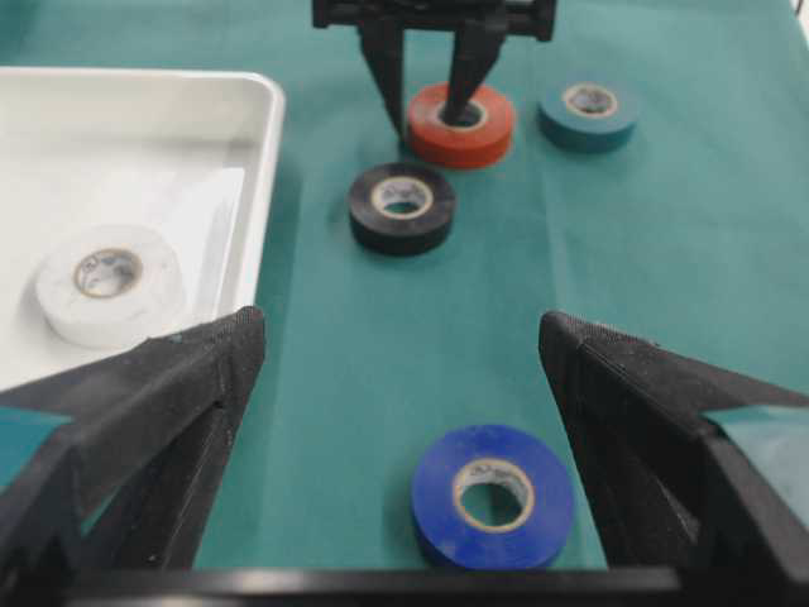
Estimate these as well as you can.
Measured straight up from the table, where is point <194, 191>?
Its height is 0.000 meters.
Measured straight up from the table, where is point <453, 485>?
Its height is 0.016 meters.
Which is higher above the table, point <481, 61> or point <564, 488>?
Point <481, 61> is higher.
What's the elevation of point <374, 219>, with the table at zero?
Its height is 0.018 meters.
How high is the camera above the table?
It's 0.359 meters up.
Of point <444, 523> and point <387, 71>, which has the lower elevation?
Point <444, 523> is lower.
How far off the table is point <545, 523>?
Its height is 0.017 meters.
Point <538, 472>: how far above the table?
Its height is 0.017 meters.
